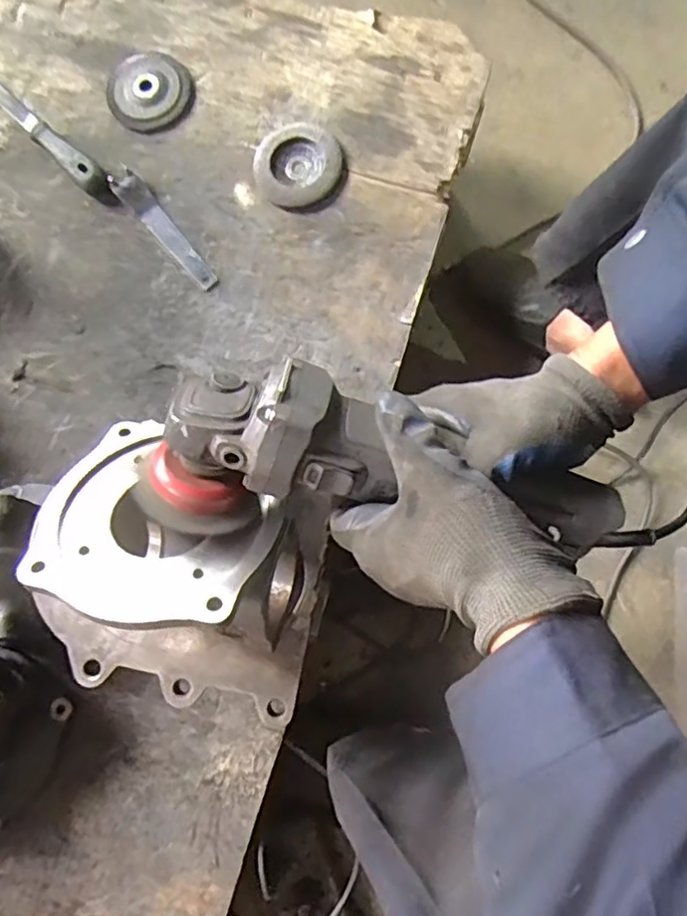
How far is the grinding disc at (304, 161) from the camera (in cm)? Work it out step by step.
Opposite edges: (252, 167), (345, 167)
Actual span ~ 10.2 cm
Span in pixels = 345 - 252 = 93 px
Focal length ~ 630 px
Distance from the camera = focal length * actual span / span in pixels = 630 * 10.2 / 93 = 69.1 cm
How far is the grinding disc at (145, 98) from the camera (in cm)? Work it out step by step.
Opposite edges: (106, 93), (195, 93)
Actual span ~ 10.1 cm
Span in pixels = 195 - 106 = 89 px
Distance from the camera = focal length * actual span / span in pixels = 630 * 10.1 / 89 = 71.5 cm
